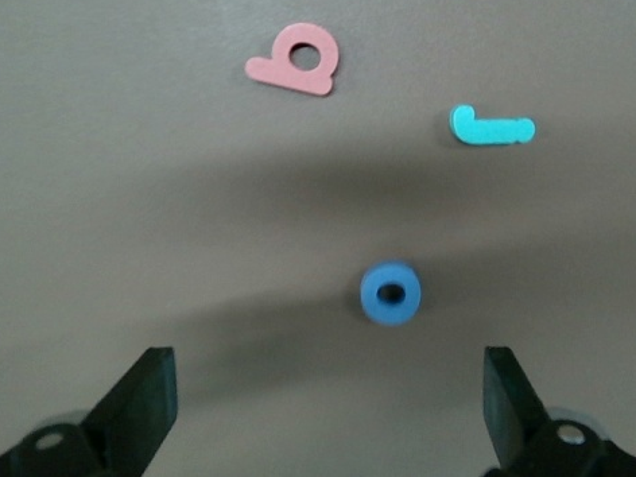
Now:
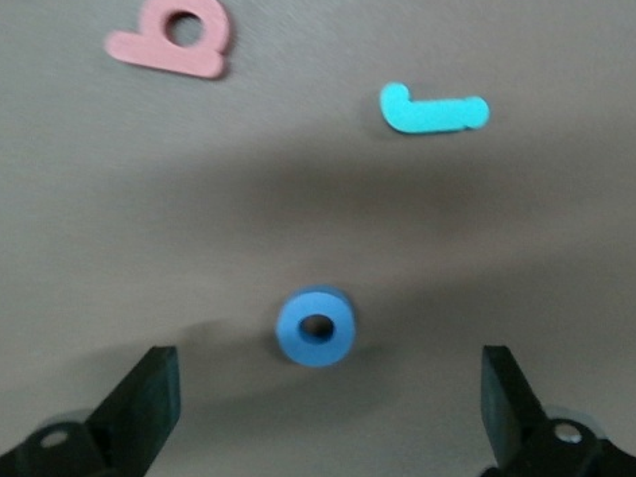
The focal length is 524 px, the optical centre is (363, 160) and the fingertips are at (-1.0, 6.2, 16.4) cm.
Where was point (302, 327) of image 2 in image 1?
[380, 292]
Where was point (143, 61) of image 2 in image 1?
[271, 80]
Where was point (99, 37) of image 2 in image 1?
[236, 59]
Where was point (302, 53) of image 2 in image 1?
[392, 77]
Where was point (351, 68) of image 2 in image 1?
[428, 90]
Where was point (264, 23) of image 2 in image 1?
[364, 53]
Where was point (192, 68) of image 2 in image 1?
[307, 86]
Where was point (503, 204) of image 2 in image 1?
[540, 201]
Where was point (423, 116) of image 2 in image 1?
[484, 131]
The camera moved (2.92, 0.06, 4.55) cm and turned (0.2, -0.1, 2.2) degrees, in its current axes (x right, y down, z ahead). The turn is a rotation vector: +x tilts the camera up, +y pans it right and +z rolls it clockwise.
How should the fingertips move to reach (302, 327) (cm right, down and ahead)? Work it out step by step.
Same point in image 1: (380, 292)
Lens distortion: small
Corrected for the turn = (380, 292) rotated by (-0.2, 0.1, -2.2) degrees = (386, 293)
Parallax in x = 386 - 302 = 84 px
Pixels from centre = 386 - 363 = 23 px
Depth = (focal length × move right - pixels from centre × move ahead) / parallax = (524 × 2.92 - 23 × 4.55) / 84 = (1530.08 - 104.65) / 84 = 1425.43 / 84 = 17.0 cm
Right of the camera = (x - centre x) × depth / focal length = (302 - 363) × 17.0 / 524 = -2.0 cm
Down from the camera = (y - centre y) × depth / focal length = (327 - 160) × 17.0 / 524 = 5.4 cm
From the fingertips = (right, down, depth) - fingertips = (-2.0, 5.4, 17.0) - (-1.0, 6.2, 16.4) = (-1.0, -0.8, 0.6) cm
Would closing now pinch that exact spot? maybe
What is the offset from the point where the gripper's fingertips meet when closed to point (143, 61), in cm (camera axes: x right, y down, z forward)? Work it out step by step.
Same point in image 1: (271, 80)
Lens distortion: small
Corrected for the turn = (271, 80) rotated by (-0.2, 0.1, -2.2) degrees = (269, 85)
Parallax in x = 269 - 143 = 126 px
Pixels from centre = 269 - 363 = -94 px
Depth = (focal length × move right - pixels from centre × move ahead) / parallax = (524 × 2.92 - (-94) × 4.55) / 126 = (1530.08 - (-427.7)) / 126 = 1957.78 / 126 = 15.5 cm
Right of the camera = (x - centre x) × depth / focal length = (143 - 363) × 15.5 / 524 = -6.5 cm
Down from the camera = (y - centre y) × depth / focal length = (61 - 160) × 15.5 / 524 = -2.9 cm
From the fingertips = (right, down, depth) - fingertips = (-6.5, -2.9, 15.5) - (-1.0, 6.2, 16.4) = (-5.5, -9.1, -0.9) cm
Would closing now pinch that exact spot? no
